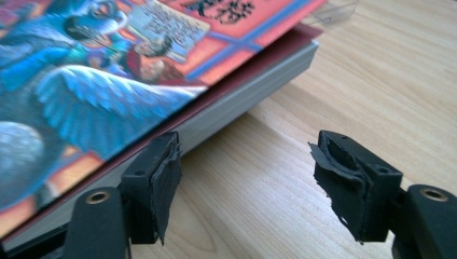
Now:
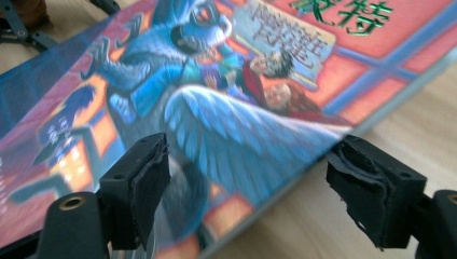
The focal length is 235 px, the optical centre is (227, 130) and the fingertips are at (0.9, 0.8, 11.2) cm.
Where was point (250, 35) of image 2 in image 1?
[141, 26]
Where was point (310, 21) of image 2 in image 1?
[194, 15]
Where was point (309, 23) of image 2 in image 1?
[193, 17]
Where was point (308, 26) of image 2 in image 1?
[191, 19]
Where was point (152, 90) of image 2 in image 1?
[28, 67]
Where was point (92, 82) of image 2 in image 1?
out of view
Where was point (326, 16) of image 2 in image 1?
[206, 12]
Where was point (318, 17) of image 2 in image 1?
[201, 13]
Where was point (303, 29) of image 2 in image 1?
[186, 21]
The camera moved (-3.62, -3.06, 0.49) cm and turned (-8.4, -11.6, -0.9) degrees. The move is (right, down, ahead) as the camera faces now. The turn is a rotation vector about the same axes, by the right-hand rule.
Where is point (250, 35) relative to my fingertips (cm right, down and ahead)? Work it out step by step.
Same point in image 1: (141, 26)
Lens distortion: small
With the camera's turn undone = (141, 26) rotated by (8.4, 11.6, 0.9) degrees = (189, -12)
Parallax in x = 189 - 250 = -61 px
Pixels from centre = 189 - 227 = -38 px
Depth = (focal length * move right - pixels from centre * move ahead) / parallax = (235 * (-3.62) - (-38) * 0.49) / (-61) = (-850.7 - (-18.62)) / (-61) = -832.08 / (-61) = 13.6 cm
Right of the camera = (x - centre x) * depth / focal length = (250 - 227) * 13.6 / 235 = 1.3 cm
Down from the camera = (y - centre y) * depth / focal length = (35 - 130) * 13.6 / 235 = -5.5 cm
Offset = (right, down, depth) - fingertips = (1.3, -5.5, 13.6) - (0.9, 0.8, 11.2) = (0.4, -6.3, 2.4) cm
Between the fingers? no
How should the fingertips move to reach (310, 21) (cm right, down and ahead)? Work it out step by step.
Same point in image 1: (194, 15)
Lens distortion: small
With the camera's turn undone = (194, 15) rotated by (8.4, 11.6, 0.9) degrees = (243, -30)
Parallax in x = 243 - 310 = -67 px
Pixels from centre = 243 - 227 = 16 px
Depth = (focal length * move right - pixels from centre * move ahead) / parallax = (235 * (-3.62) - 16 * 0.49) / (-67) = (-850.7 - 7.84) / (-67) = -858.54 / (-67) = 12.8 cm
Right of the camera = (x - centre x) * depth / focal length = (310 - 227) * 12.8 / 235 = 4.5 cm
Down from the camera = (y - centre y) * depth / focal length = (21 - 130) * 12.8 / 235 = -5.9 cm
Offset = (right, down, depth) - fingertips = (4.5, -5.9, 12.8) - (0.9, 0.8, 11.2) = (3.6, -6.7, 1.6) cm
Between the fingers? no
